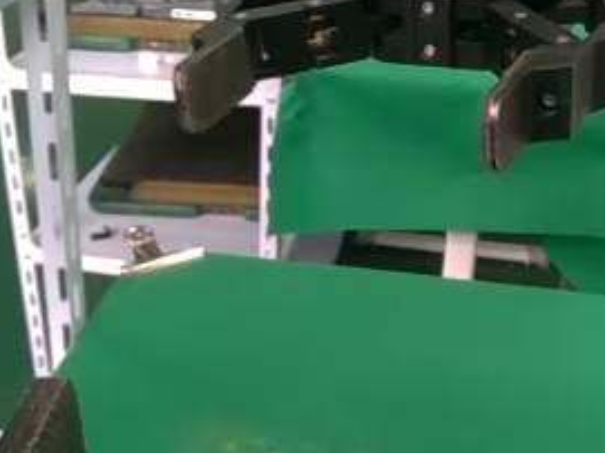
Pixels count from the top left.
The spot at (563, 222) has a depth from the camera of 153.7 cm.
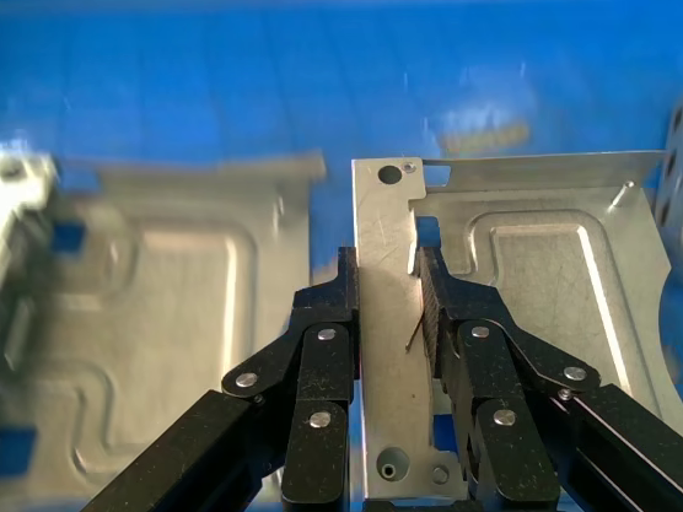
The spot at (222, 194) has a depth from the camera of 25.3 cm.
